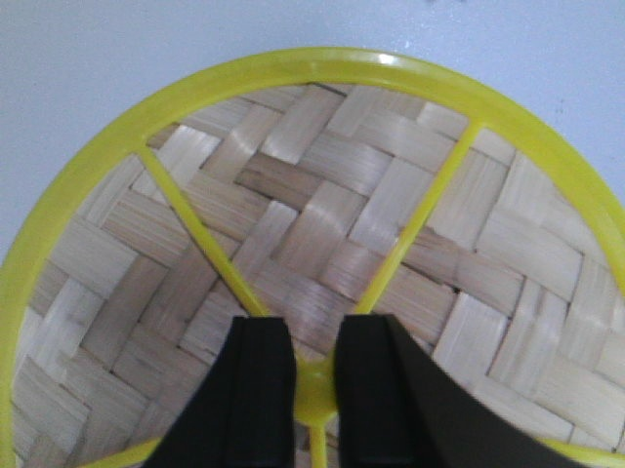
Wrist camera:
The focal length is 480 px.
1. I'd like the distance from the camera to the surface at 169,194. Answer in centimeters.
15.2
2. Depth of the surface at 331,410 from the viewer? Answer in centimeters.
12.3
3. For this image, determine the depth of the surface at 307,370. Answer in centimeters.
12.5
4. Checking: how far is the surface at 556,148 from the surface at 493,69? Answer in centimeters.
16.6
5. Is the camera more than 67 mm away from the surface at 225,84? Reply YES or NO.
YES
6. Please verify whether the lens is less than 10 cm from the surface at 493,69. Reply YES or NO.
NO
